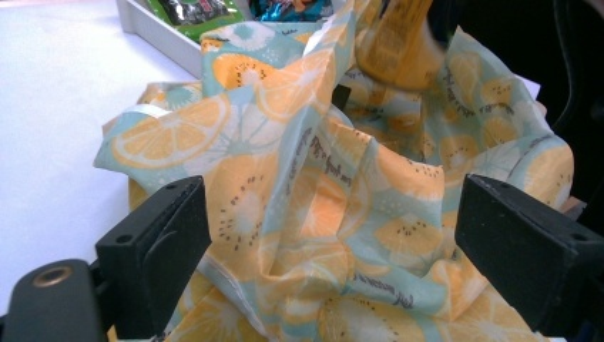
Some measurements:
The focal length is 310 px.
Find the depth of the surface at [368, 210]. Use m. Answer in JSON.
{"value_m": 0.159}
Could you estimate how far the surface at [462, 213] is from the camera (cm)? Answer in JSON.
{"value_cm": 9.3}
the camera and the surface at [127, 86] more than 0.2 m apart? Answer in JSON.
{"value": true}
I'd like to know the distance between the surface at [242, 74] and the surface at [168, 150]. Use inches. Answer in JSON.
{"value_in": 3.1}
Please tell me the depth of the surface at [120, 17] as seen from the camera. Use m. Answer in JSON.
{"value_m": 0.331}
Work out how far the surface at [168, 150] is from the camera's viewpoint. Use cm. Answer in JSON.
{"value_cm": 12.0}
